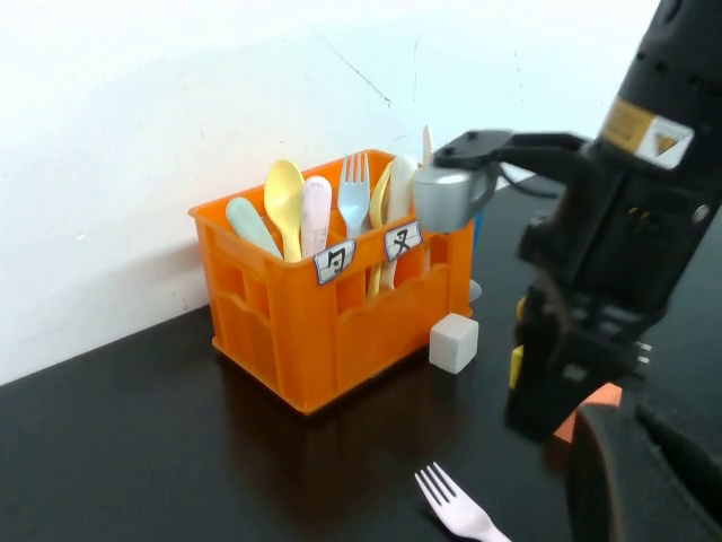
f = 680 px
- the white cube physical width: 1.5 inches
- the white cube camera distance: 21.6 inches
